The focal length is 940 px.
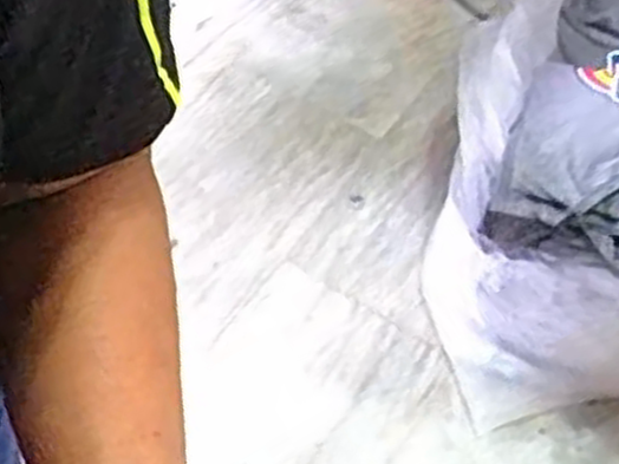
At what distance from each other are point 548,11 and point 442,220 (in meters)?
0.329

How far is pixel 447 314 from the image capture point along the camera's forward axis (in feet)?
4.677

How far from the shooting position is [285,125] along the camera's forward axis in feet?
5.511

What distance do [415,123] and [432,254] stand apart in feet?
0.916

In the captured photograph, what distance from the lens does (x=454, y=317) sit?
4.637 feet

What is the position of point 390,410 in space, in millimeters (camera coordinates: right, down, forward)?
(117, 261, 1374)

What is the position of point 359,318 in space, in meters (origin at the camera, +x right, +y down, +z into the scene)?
(0.074, 0.132, 1.432)

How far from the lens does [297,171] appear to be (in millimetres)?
1625

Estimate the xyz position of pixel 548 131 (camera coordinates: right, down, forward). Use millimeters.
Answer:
(293, -120, 1224)

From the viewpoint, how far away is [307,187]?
160.3cm

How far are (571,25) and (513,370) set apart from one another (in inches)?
19.87

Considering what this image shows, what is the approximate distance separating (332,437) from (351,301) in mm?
208

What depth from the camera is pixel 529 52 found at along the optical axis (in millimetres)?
1342

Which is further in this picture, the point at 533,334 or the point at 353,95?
the point at 353,95

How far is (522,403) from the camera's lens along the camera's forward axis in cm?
136.1

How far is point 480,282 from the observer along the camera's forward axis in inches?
53.97

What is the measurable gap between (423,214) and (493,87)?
0.261 metres

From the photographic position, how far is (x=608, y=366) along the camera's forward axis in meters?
1.282

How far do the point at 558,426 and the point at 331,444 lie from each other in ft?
1.074
